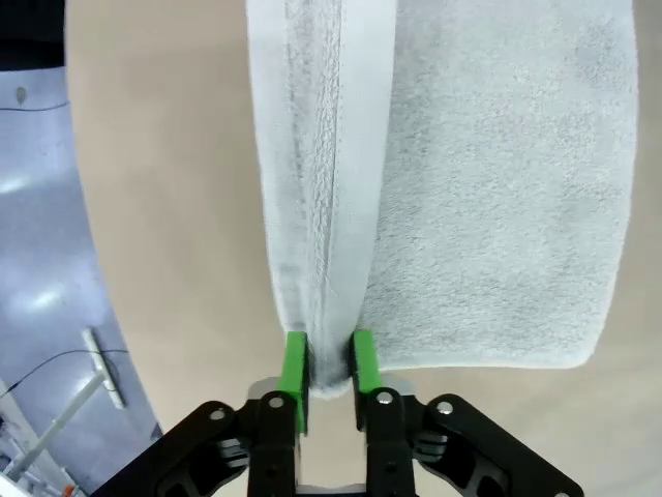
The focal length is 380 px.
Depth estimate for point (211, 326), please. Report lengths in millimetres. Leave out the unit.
203
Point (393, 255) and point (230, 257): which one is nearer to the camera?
point (393, 255)
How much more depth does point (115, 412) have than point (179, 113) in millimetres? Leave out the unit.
1611
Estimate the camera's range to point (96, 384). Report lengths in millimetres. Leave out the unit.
1535
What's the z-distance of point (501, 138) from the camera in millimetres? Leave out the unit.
137
